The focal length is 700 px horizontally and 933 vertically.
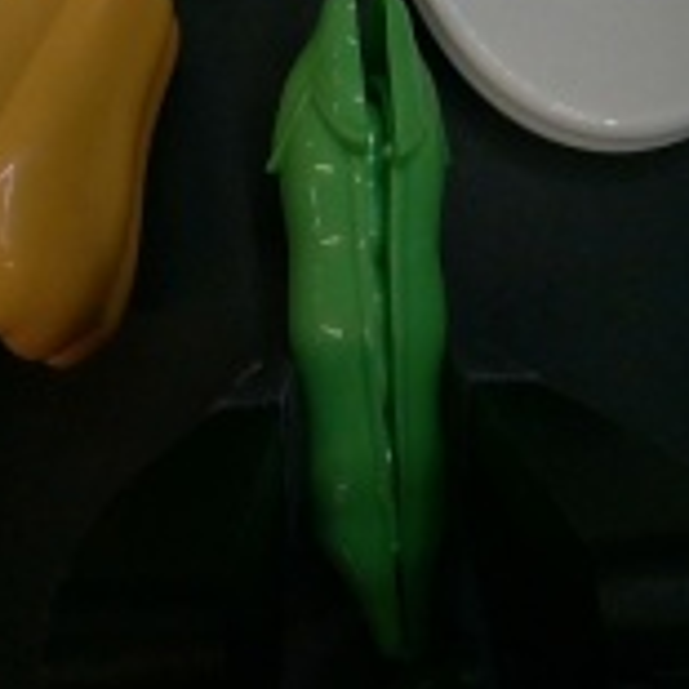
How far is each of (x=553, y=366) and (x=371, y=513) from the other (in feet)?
0.18

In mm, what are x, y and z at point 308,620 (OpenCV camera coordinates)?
(-8, 45, 155)

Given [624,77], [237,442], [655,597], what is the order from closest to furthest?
1. [655,597]
2. [237,442]
3. [624,77]

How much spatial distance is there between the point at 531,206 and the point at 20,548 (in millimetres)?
126

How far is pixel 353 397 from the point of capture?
12.6 cm

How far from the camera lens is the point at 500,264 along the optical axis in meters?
0.15

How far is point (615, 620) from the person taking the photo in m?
0.07

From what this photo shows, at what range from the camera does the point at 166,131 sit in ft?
0.49

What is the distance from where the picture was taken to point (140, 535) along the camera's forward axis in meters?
0.08

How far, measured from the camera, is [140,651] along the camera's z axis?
0.07m

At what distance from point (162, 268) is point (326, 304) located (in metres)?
0.04

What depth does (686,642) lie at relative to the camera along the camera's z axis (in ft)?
0.24

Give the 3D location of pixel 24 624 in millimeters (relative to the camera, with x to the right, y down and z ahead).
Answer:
(-71, 46, 155)

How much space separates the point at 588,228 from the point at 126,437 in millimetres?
107

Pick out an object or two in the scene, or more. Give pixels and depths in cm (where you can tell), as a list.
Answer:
- yellow pepper (15,122)
- pea (362,300): 12.6 cm

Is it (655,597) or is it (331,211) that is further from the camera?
(331,211)

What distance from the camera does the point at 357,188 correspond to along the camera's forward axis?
127 millimetres

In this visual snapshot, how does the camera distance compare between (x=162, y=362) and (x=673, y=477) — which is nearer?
(x=673, y=477)
